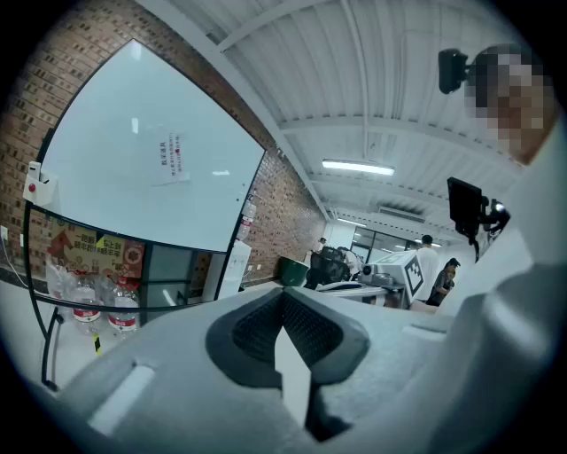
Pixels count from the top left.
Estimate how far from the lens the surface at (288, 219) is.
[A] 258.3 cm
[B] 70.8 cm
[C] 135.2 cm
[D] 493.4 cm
A
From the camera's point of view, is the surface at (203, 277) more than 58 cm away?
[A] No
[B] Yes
B
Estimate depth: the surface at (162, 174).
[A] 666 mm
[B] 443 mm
B
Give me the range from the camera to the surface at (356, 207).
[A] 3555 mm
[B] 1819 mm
A
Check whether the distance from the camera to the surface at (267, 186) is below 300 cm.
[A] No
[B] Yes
B
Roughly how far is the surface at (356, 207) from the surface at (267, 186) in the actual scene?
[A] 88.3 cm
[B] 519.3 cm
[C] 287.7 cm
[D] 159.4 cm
C
